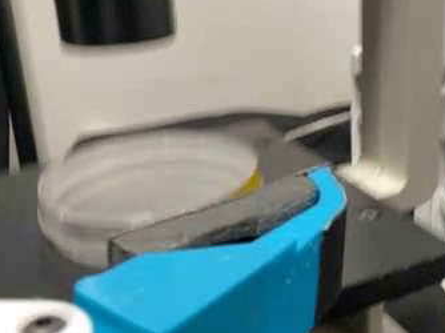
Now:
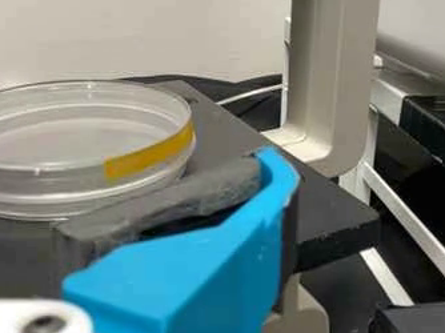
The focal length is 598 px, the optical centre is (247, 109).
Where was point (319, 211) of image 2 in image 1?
[394, 244]
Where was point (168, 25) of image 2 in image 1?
[238, 63]
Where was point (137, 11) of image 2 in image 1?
[209, 51]
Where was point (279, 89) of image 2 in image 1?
[348, 121]
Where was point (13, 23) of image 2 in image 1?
[96, 68]
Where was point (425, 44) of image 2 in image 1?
out of view
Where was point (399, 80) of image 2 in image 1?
out of view
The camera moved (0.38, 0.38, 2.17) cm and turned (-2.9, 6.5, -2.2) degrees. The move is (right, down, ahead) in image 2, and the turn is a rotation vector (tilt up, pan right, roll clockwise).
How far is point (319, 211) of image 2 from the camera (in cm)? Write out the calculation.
Same point in image 1: (394, 244)
Lens distortion: small
Corrected for the turn = (394, 244) rotated by (2.9, -6.5, 2.2) degrees = (318, 214)
Disparity in y = 214 - 211 = 3 px, too small to triangulate
Depth ~ 19.5 cm
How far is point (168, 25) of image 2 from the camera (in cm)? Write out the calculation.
Same point in image 1: (238, 63)
Lens distortion: small
Corrected for the turn = (238, 63) rotated by (2.9, -6.5, 2.2) degrees = (172, 30)
Disparity in y = 30 - 25 = 5 px, too small to triangulate
Depth ~ 83.8 cm
